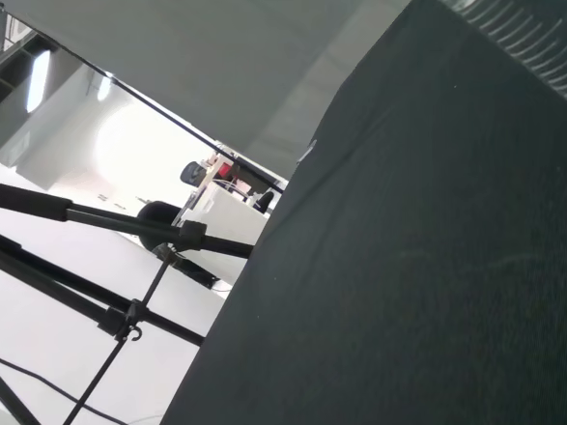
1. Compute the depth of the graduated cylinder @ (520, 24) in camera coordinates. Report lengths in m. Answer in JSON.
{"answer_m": 0.141}
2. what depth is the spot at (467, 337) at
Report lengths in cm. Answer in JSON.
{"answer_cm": 20.2}
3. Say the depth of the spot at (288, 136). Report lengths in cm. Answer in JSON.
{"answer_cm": 217.7}
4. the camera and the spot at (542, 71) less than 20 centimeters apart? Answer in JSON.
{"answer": true}
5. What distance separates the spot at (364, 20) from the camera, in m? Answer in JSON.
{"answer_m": 1.833}
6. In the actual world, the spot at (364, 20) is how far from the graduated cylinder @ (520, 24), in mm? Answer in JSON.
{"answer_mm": 1789}
